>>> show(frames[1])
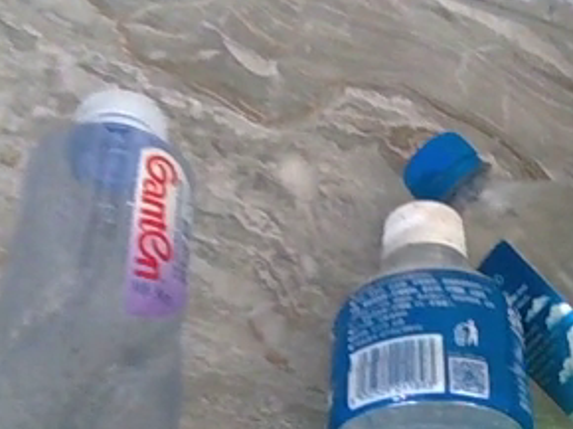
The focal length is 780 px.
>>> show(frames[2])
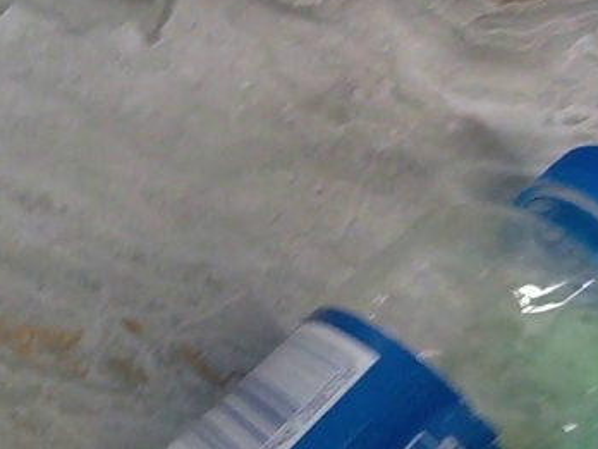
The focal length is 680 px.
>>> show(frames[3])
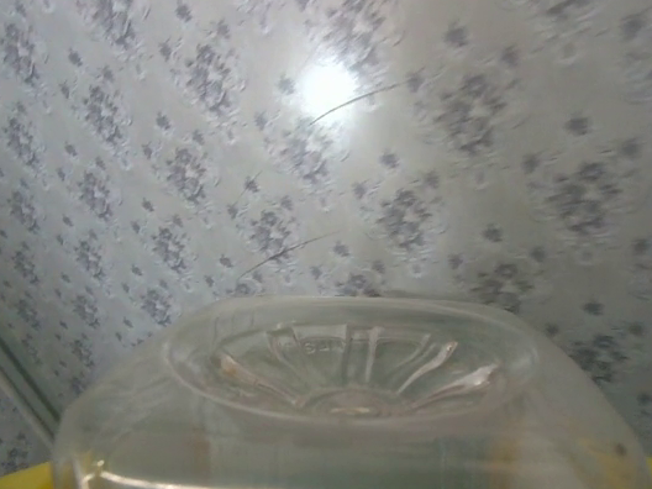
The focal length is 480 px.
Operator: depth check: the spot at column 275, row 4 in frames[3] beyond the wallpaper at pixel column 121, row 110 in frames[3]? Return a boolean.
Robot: false
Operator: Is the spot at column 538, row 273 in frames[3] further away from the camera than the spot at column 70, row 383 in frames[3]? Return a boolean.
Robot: false
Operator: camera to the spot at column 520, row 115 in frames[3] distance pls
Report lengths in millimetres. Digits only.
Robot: 286
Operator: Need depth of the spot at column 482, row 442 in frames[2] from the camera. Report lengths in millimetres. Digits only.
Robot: 100
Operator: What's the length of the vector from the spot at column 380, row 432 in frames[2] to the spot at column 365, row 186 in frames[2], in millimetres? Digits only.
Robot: 73
